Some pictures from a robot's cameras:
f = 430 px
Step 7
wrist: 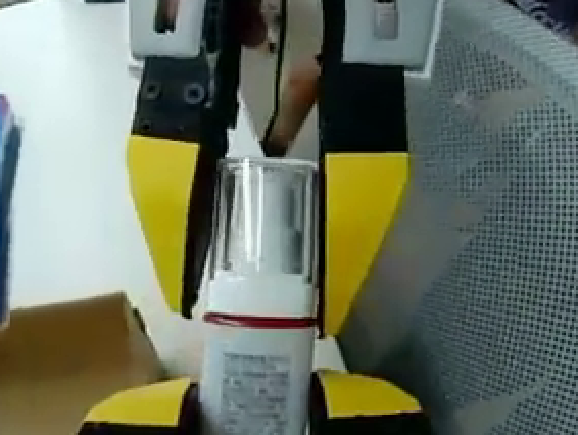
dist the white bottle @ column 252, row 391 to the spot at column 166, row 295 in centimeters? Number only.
3.4
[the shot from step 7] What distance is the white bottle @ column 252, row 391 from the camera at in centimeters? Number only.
9.8
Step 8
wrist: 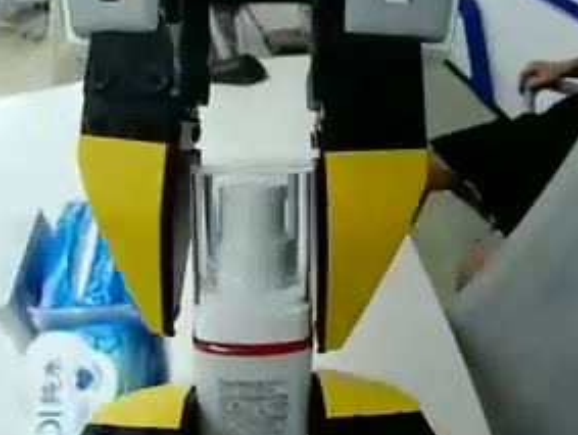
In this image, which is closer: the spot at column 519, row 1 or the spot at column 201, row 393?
spot at column 201, row 393
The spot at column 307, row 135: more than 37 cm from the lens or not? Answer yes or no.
Yes
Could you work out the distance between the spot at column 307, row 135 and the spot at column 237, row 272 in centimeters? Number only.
47.1
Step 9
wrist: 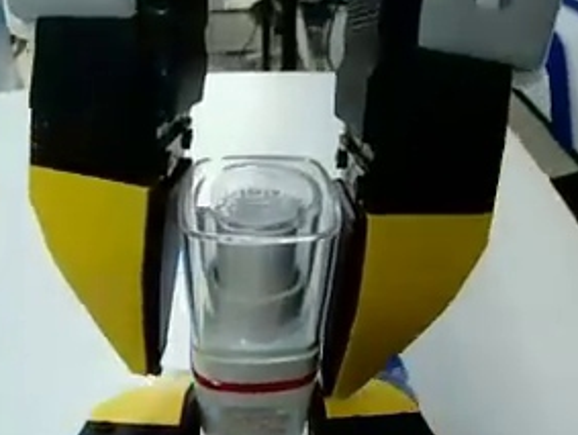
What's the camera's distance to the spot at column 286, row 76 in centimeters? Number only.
62.9
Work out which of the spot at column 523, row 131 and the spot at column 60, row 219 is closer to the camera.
spot at column 60, row 219
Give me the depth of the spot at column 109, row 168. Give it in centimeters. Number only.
5.7
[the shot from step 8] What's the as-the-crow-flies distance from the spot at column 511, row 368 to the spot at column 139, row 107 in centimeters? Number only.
33.1
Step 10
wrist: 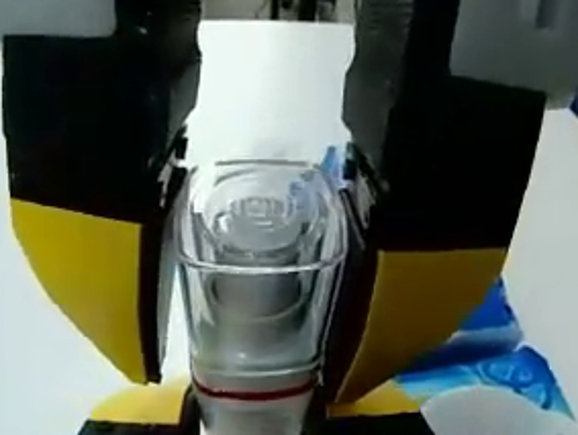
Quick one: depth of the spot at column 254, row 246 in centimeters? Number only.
7.0
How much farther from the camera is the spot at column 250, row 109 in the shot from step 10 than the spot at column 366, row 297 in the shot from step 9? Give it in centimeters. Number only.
31.2
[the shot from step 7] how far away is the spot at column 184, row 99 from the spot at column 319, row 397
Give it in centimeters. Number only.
8.1
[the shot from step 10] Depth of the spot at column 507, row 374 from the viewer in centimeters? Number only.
14.2
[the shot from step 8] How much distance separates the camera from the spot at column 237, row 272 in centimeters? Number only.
8.8
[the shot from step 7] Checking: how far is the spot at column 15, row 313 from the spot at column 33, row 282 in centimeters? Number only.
12.3
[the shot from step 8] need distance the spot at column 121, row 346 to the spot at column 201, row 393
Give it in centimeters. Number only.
19.7
